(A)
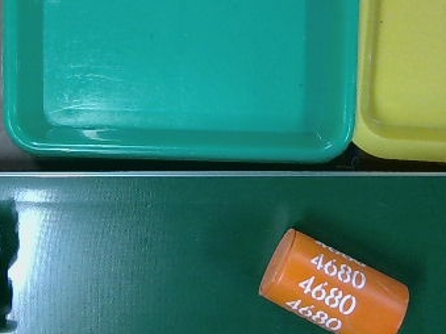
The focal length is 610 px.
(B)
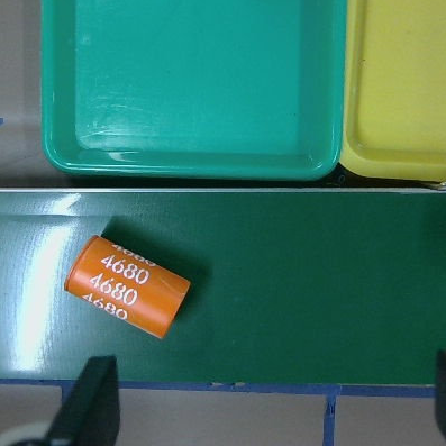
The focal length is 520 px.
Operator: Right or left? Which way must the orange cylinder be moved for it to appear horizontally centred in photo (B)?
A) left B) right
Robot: B)
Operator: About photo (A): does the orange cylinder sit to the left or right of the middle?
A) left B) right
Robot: B)
